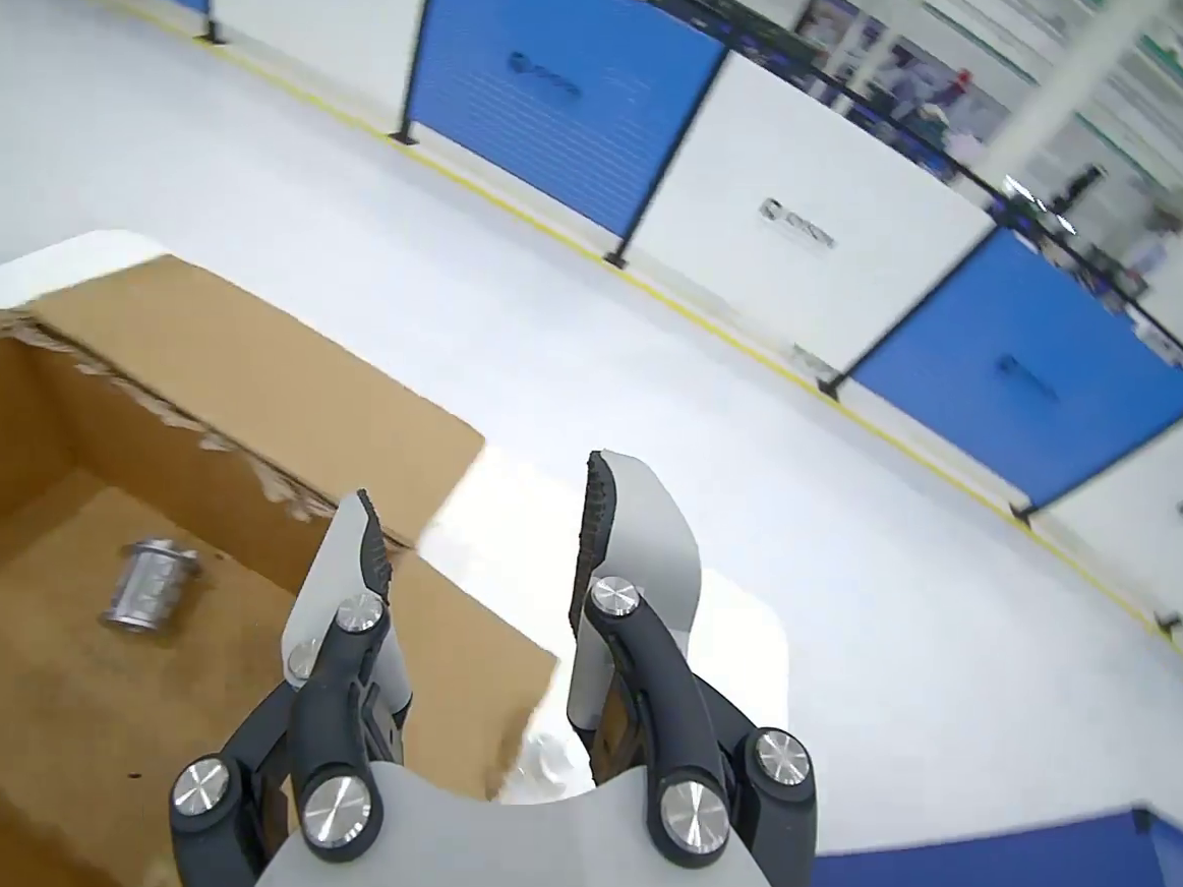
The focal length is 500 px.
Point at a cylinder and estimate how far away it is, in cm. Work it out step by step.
Location: (151, 585)
Endpoints: (137, 630), (172, 540)
Apparent span = √((172 − 137)² + (630 − 540)²) = 97 px
Real span ≈ 6.6 cm
Distance from the camera = focal length × real span / apparent span = 500 × 6.6 / 97 = 34.0 cm
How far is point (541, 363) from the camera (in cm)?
191.3
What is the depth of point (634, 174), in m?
2.461
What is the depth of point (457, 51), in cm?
235.8
